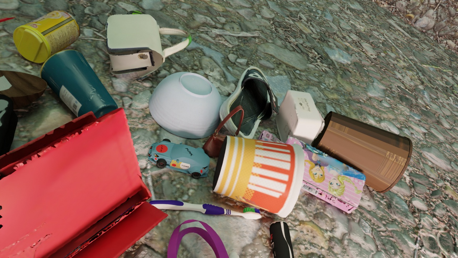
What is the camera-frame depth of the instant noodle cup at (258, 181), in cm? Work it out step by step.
Edge pixels: (217, 162), (302, 183)
Real size parallel to the image plane ≈ 14.5 cm
Size in pixels = sqrt((302 - 217)^2 + (183 - 162)^2) = 88 px
Focal length ≈ 330 px
Distance = focal length * real size / size in pixels = 330 * 14.5 / 88 = 54.4 cm
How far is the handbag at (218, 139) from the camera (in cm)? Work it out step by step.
Edge pixels: (244, 111), (206, 153)
Real size parallel to the image plane ≈ 10.0 cm
Size in pixels = sqrt((244 - 206)^2 + (153 - 111)^2) = 57 px
Distance = focal length * real size / size in pixels = 330 * 10.0 / 57 = 57.9 cm
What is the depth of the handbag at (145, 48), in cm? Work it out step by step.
Edge pixels: (106, 40), (191, 40)
Real size parallel to the image plane ≈ 18.1 cm
Size in pixels = 191 - 106 = 85 px
Distance = focal length * real size / size in pixels = 330 * 18.1 / 85 = 70.3 cm
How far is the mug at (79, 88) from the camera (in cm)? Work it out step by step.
Edge pixels: (53, 54), (97, 118)
Real size parallel to the image plane ≈ 12.9 cm
Size in pixels = sqrt((97 - 53)^2 + (118 - 54)^2) = 78 px
Distance = focal length * real size / size in pixels = 330 * 12.9 / 78 = 54.6 cm
